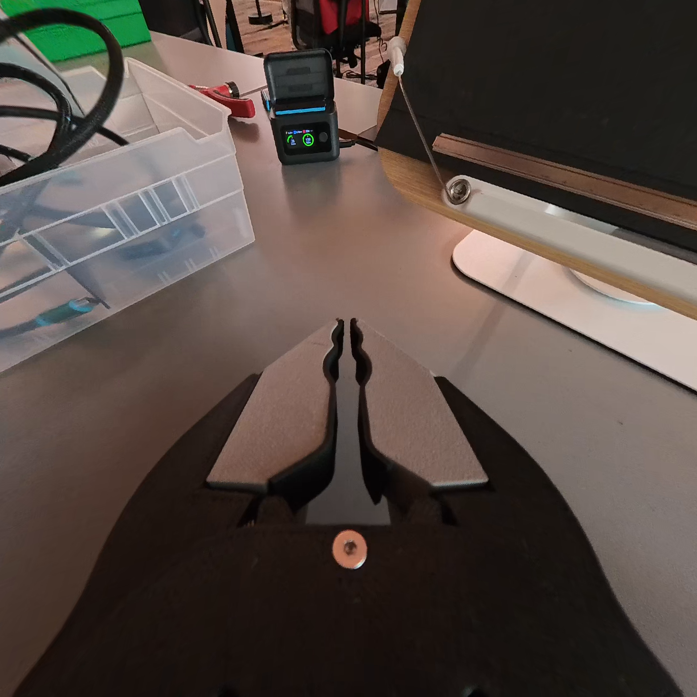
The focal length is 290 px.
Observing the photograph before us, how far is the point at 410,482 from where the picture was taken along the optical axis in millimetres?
66

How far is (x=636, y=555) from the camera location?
13.6cm

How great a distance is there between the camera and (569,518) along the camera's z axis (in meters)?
0.058

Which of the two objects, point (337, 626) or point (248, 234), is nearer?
point (337, 626)

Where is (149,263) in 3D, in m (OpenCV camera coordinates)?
(-0.154, -0.066, 0.227)

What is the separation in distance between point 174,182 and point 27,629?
9.81 inches

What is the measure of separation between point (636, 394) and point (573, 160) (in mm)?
146

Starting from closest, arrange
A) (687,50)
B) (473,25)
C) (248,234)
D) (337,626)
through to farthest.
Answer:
(337,626)
(687,50)
(473,25)
(248,234)

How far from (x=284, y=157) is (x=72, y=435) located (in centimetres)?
34.4

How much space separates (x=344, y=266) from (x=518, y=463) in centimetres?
21.7

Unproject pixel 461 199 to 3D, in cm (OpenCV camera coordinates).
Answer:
(5.5, -7.2, 14.2)

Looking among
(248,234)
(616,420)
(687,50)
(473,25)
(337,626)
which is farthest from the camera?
(248,234)

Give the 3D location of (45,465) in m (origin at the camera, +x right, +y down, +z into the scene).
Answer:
(-0.178, 0.069, 0.171)

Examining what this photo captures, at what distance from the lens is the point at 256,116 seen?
0.457 meters

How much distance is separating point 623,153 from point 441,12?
10.5 centimetres

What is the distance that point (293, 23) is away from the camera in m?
2.047

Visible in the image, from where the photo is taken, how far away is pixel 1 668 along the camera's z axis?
0.124 m

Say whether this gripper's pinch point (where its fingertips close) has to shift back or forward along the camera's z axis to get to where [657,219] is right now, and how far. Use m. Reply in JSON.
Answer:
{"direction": "back", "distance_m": 0.043}

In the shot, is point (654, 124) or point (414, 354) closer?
point (654, 124)

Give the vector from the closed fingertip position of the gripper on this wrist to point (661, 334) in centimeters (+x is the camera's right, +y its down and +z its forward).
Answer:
(21.1, 0.5, 4.4)

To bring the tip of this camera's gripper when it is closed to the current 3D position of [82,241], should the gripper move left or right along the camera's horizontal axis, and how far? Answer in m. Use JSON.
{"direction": "left", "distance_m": 0.170}

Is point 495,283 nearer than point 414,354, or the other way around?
point 414,354

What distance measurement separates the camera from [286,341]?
214 mm

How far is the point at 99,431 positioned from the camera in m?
0.182

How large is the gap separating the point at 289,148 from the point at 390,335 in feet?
0.918

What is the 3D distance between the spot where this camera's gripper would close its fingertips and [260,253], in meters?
0.161

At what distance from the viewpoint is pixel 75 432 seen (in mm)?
182
